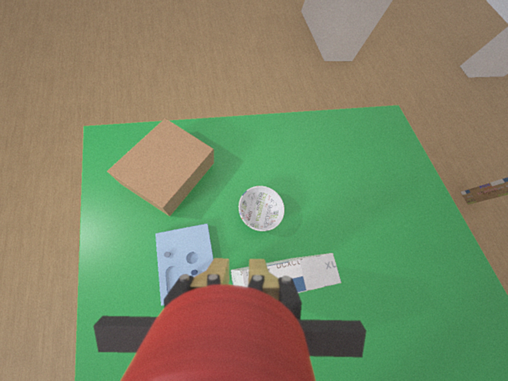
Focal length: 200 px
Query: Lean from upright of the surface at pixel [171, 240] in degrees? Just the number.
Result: 90
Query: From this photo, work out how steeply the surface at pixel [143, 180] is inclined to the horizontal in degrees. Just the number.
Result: 0
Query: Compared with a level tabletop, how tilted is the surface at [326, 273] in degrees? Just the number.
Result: 0
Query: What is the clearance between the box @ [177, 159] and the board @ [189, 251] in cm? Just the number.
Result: 3.2
